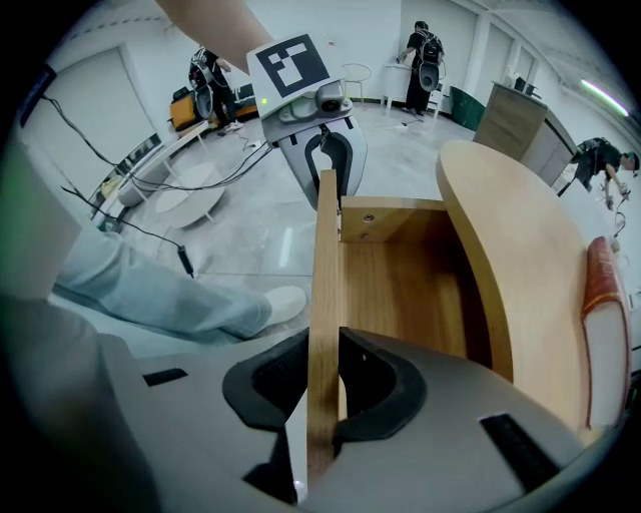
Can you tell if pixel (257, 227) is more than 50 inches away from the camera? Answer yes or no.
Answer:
no
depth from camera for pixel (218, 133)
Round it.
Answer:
69 inches
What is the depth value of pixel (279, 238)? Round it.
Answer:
26 inches
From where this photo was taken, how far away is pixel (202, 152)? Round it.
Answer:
55 inches
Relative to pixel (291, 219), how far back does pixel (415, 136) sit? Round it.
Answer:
20 inches
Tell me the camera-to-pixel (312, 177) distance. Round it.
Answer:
6 inches
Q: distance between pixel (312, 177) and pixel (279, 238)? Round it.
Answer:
21 inches
